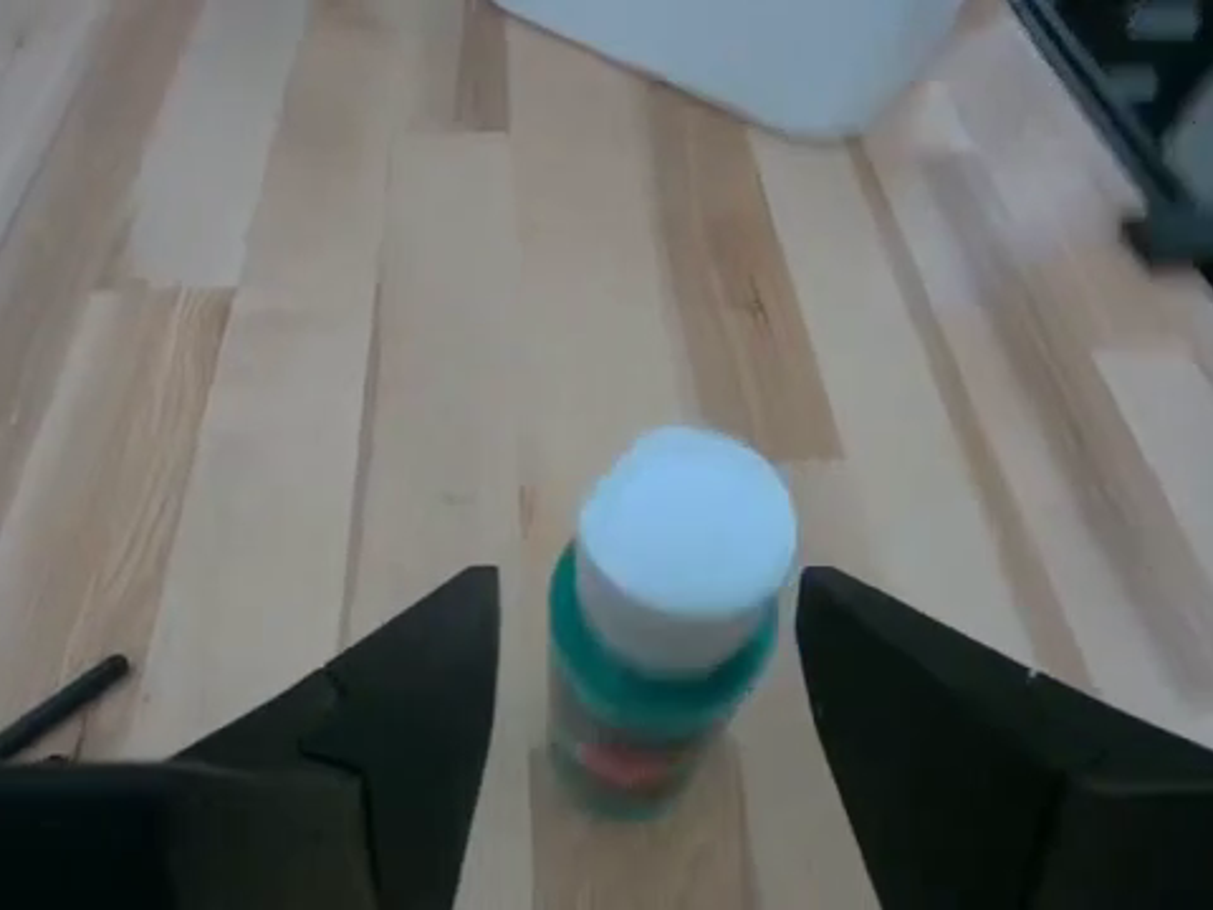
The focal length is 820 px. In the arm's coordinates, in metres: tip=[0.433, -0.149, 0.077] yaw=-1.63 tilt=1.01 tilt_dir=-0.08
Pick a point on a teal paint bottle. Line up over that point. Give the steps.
Teal paint bottle: pixel (660, 663)
Spot straight below the gripper: (667, 606)
Gap right in the image ≈ -0.001 m
Gap up in the image ≈ -0.009 m
Image right, in the arm's axes = (cos(yaw), sin(yaw)) = (cos(-1.63), sin(-1.63)) = (-0.059, -0.998)
Image up, in the arm's axes = (-sin(yaw), cos(yaw)) = (0.998, -0.059)
Move = gap right × image right + gap up × image up = -0.001 × (-0.059, -0.998) + (-0.009) × (0.998, -0.059) = (-0.009, 0.002) m
New position = tip + move = (0.433, -0.149) + (-0.009, 0.002) = (0.424, -0.147) m
Distance to move = √((-0.009)² + 0.002²) = 0.009 m
Already lined up (within 0.02 m)? 0.009 < 0.02, so yes
